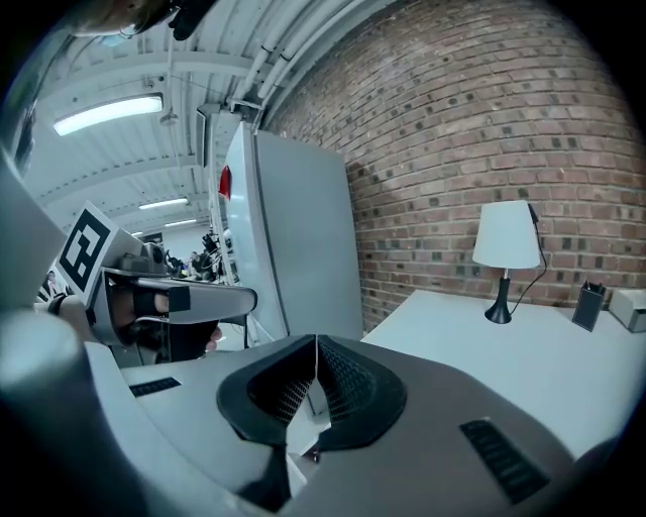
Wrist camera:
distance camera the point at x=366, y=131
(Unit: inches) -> 26.1 in
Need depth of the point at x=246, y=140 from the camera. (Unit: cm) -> 42.8 cm
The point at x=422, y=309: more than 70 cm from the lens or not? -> No
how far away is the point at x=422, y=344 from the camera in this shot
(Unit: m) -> 0.344 m
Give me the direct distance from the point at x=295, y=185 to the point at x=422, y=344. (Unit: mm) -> 688 mm
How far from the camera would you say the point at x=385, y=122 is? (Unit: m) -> 0.576 m
